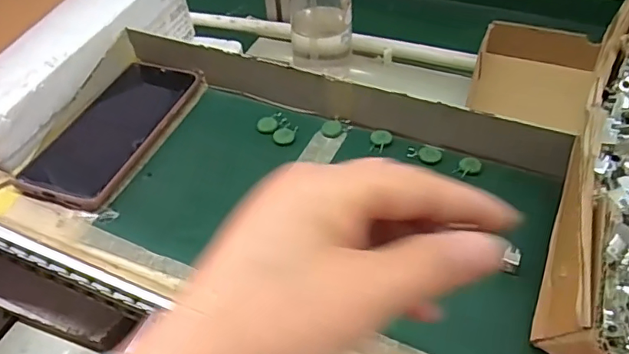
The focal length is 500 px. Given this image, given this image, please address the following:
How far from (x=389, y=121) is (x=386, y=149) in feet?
0.086

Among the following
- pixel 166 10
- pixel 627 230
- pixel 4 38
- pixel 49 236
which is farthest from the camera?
pixel 166 10

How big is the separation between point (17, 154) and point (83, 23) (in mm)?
145

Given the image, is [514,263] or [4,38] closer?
[514,263]

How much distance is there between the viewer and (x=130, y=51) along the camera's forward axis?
47.6 cm

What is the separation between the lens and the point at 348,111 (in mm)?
426

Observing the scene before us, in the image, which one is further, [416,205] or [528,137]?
[528,137]

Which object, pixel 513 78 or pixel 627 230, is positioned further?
pixel 513 78

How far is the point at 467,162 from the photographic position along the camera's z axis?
1.285 ft

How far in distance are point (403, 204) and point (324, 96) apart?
254 millimetres

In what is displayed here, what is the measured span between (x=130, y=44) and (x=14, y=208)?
186 mm

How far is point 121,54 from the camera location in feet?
1.540

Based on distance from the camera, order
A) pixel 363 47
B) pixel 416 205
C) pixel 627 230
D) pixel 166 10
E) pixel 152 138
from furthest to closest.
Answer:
1. pixel 363 47
2. pixel 166 10
3. pixel 152 138
4. pixel 627 230
5. pixel 416 205

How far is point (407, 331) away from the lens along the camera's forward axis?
350mm

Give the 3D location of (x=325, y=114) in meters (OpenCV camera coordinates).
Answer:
(0.010, -0.054, 0.435)

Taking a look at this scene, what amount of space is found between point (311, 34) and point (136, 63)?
8.83 inches

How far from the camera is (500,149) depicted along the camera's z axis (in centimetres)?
38.1

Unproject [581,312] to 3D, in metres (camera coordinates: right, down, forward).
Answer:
(0.124, 0.063, 0.234)

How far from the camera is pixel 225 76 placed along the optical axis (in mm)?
464

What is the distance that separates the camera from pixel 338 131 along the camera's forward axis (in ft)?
1.390

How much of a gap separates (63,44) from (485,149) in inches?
15.00

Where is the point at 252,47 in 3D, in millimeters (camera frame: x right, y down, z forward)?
(-85, -178, 694)

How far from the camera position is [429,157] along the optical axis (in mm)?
396
